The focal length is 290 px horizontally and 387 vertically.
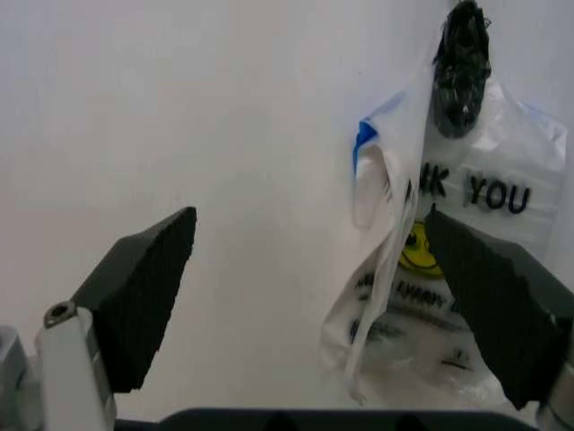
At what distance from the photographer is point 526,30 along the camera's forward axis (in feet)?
1.33

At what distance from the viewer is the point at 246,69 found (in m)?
0.42

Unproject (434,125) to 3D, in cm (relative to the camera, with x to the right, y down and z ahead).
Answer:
(21.4, -9.9, 41.4)

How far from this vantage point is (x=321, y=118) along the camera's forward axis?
0.43m

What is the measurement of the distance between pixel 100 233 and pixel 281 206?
0.30 metres

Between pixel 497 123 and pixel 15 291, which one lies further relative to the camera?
pixel 15 291

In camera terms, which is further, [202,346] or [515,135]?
[202,346]

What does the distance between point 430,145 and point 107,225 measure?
51.1 cm

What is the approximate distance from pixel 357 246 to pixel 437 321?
151 millimetres

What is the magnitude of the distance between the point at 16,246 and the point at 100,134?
0.698ft

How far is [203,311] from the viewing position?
506 mm

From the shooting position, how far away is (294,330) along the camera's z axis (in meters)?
0.52

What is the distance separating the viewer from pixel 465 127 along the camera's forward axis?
403mm

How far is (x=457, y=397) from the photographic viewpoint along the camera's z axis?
1.551 ft

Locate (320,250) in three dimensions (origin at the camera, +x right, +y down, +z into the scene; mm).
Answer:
(60, 40, 481)

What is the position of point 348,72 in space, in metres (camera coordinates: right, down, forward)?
(0.093, -0.157, 0.420)

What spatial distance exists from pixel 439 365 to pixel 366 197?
0.783ft

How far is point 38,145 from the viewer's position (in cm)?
44.2

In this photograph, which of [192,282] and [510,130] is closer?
[510,130]

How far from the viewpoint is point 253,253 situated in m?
0.48

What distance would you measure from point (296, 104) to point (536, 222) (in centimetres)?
36.6
